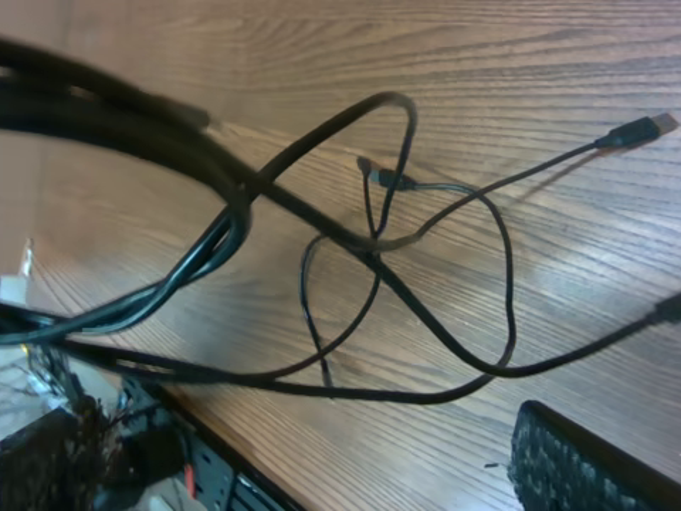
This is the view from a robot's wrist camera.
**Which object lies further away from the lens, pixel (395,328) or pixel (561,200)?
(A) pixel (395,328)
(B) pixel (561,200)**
A

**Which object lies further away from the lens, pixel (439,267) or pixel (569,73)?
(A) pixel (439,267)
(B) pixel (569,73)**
A

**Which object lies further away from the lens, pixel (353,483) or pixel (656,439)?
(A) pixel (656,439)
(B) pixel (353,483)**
B

